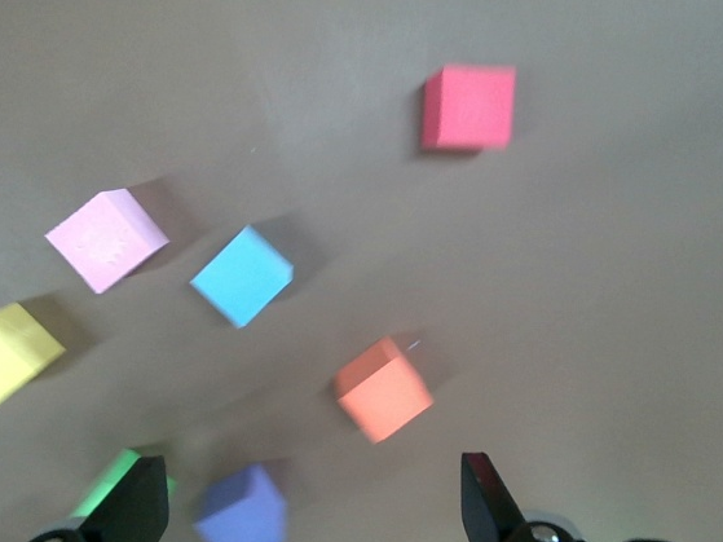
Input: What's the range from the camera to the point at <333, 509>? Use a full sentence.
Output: The point at <333, 509> is at a depth of 21.4 inches.
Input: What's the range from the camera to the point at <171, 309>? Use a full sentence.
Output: The point at <171, 309> is at a depth of 18.9 inches.
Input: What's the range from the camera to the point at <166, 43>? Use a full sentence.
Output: The point at <166, 43> is at a depth of 17.0 inches.
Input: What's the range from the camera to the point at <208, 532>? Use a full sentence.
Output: The point at <208, 532> is at a depth of 18.3 inches.
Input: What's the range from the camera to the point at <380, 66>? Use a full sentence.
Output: The point at <380, 66> is at a depth of 18.1 inches.
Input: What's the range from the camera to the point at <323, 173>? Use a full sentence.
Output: The point at <323, 173> is at a depth of 18.6 inches.
